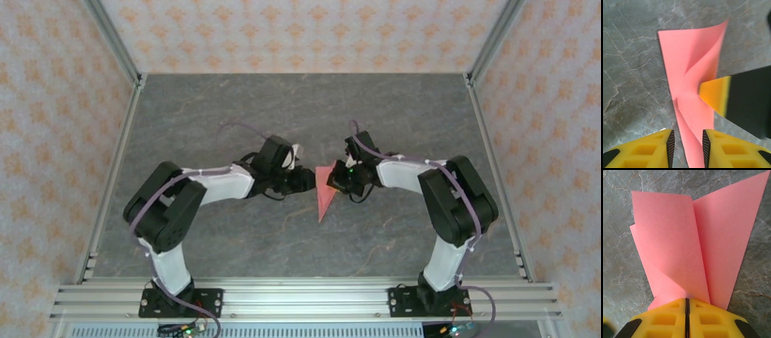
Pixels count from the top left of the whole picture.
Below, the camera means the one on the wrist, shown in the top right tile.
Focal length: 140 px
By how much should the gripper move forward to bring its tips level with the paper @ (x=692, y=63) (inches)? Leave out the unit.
2.5
